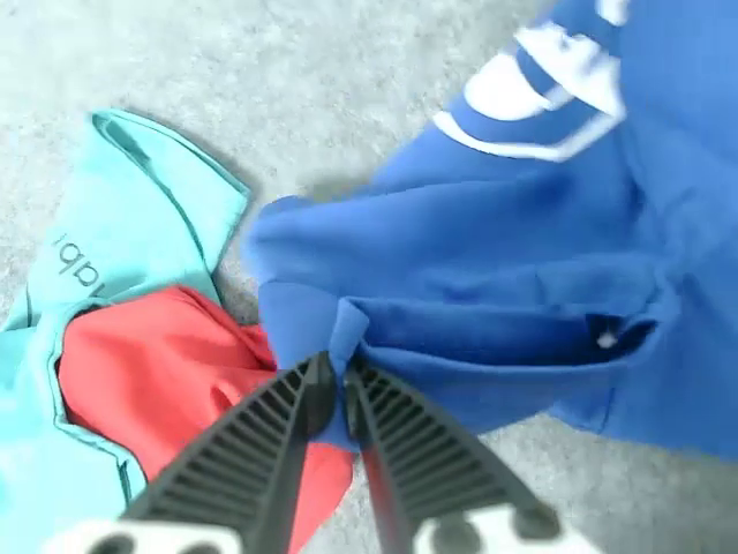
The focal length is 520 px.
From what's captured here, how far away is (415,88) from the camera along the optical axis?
261mm

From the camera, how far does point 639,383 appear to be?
184mm

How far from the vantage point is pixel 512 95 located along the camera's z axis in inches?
8.79

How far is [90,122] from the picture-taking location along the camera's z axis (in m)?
0.290

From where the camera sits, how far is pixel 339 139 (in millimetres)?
272

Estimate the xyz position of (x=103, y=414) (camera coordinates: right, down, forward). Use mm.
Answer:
(-113, 59, 225)

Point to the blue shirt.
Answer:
(507, 266)

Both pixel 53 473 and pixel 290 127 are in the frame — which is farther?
pixel 290 127

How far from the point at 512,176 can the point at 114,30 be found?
0.273 meters

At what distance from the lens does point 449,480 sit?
87 millimetres

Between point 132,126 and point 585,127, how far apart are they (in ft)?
0.793

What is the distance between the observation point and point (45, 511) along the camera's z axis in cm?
22.0

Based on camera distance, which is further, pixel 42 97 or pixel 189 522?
pixel 42 97

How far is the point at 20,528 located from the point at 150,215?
0.535ft

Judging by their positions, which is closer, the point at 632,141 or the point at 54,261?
the point at 632,141

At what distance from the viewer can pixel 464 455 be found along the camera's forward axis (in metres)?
0.092

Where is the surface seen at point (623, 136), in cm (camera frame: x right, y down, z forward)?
(10.3, -5.7, 20.9)

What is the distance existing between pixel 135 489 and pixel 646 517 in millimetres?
207
